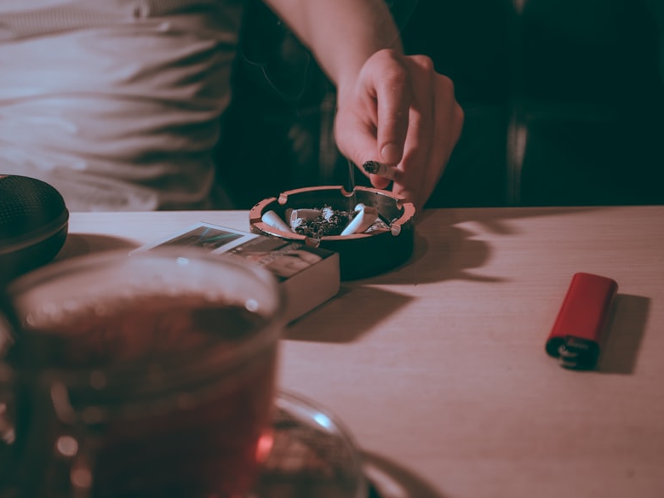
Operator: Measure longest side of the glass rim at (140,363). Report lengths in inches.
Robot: ~3.1in
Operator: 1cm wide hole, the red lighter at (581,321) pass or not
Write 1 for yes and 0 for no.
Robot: 0
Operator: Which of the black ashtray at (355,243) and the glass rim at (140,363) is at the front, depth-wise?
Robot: the glass rim
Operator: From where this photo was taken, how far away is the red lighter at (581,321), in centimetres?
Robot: ~35.6cm
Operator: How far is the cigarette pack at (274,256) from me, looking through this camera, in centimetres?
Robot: ~39.7cm
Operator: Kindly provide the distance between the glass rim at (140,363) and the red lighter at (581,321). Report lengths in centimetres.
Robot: ~18.8cm
